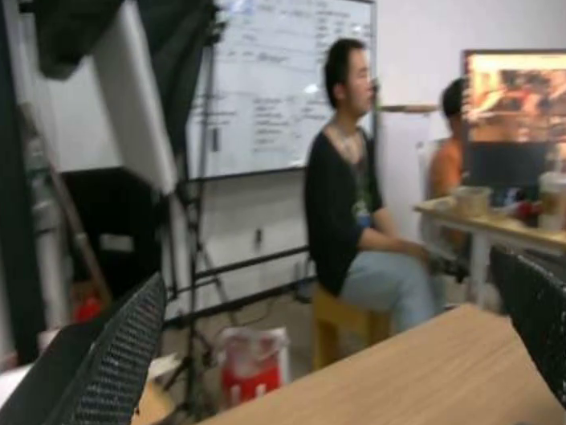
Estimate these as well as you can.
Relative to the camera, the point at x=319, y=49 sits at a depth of 103 inches.
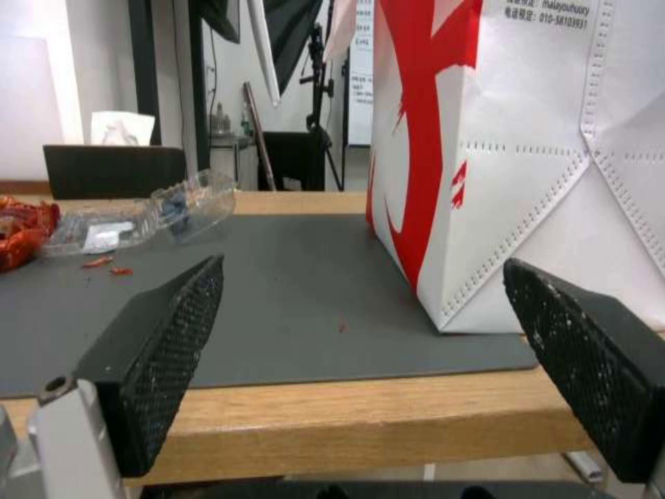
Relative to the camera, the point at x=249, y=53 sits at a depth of 102 inches.
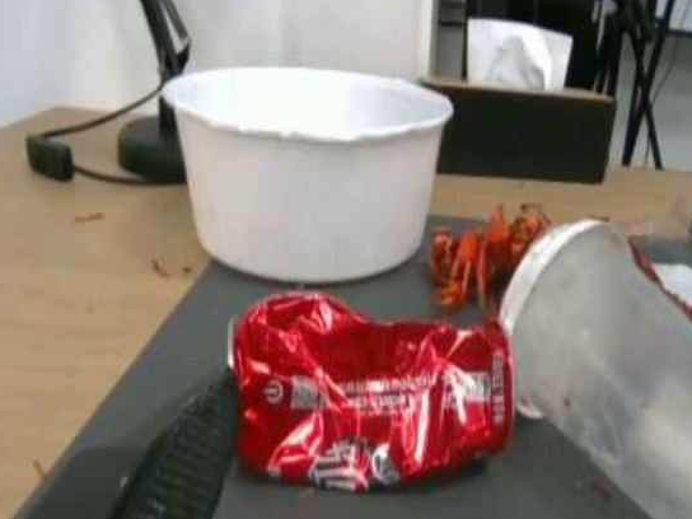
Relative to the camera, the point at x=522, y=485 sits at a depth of 11 inches.
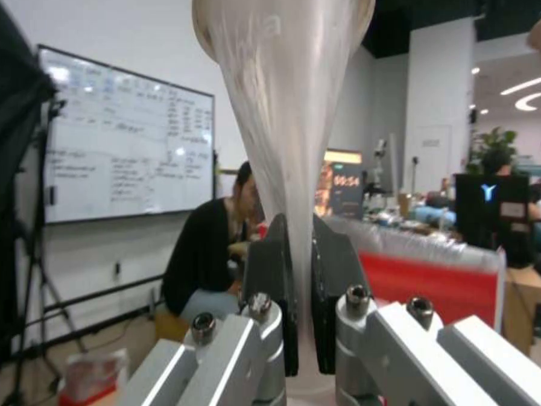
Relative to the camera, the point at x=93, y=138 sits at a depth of 83 inches.
